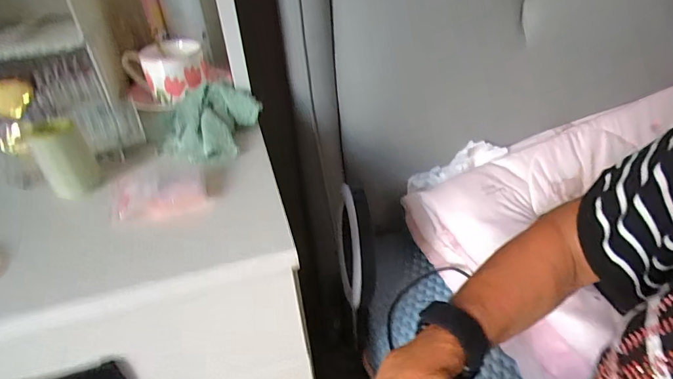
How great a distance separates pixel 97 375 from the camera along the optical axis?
330 millimetres

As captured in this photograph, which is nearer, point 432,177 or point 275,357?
point 275,357

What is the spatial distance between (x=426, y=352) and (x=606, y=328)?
0.810ft

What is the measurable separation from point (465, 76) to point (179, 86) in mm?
443

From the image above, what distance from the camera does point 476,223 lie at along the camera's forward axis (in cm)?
54.2

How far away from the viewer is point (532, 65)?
71.5cm

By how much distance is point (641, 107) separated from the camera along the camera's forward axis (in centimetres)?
64.7

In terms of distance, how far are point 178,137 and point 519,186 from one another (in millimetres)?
457

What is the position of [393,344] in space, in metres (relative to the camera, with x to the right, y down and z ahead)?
(0.085, 0.231, 0.602)

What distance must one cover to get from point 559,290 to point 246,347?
28.1cm

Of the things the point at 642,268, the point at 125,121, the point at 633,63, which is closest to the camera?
the point at 642,268

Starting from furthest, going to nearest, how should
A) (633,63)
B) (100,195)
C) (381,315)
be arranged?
(633,63)
(381,315)
(100,195)

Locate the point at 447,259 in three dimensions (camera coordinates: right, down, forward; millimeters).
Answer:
(162, 103, 591)

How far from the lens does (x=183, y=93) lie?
0.515 metres

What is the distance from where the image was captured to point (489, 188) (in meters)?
0.577

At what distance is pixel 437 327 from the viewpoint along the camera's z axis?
31.8 cm

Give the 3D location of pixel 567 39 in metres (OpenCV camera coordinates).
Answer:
(0.404, -0.262, 0.707)

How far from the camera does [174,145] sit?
1.425 feet

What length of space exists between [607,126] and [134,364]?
70.3cm

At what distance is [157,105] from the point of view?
505 millimetres

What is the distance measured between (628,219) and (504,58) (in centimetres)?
47.3

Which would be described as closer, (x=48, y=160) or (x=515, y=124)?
(x=48, y=160)

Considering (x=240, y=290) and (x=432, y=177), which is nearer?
(x=240, y=290)
